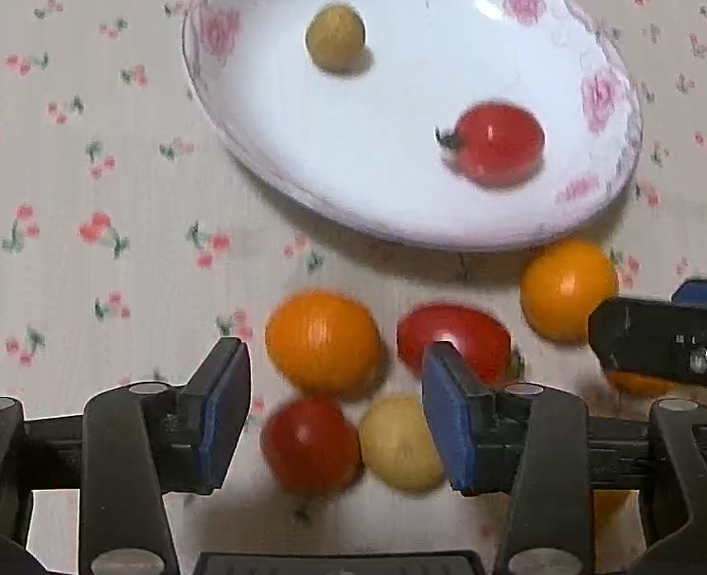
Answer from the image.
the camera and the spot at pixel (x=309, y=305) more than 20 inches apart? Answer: No
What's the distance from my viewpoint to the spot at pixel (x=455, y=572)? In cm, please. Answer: 6.5
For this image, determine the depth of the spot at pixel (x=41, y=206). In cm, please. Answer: 23.4
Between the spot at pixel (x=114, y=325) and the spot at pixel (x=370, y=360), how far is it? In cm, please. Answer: 8.4
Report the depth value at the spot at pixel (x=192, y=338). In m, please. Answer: 0.224
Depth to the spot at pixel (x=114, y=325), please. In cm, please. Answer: 22.0
